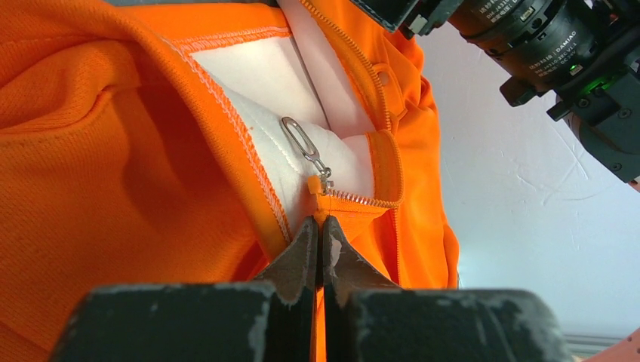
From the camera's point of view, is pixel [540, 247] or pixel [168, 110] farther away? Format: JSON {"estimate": "pixel [540, 247]"}
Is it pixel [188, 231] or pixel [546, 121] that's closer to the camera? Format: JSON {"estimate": "pixel [188, 231]"}
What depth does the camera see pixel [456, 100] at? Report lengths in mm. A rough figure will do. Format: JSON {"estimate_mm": 536}
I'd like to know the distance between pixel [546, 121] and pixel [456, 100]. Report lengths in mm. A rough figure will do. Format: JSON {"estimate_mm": 141}
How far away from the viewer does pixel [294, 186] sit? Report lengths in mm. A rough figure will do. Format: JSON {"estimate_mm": 139}
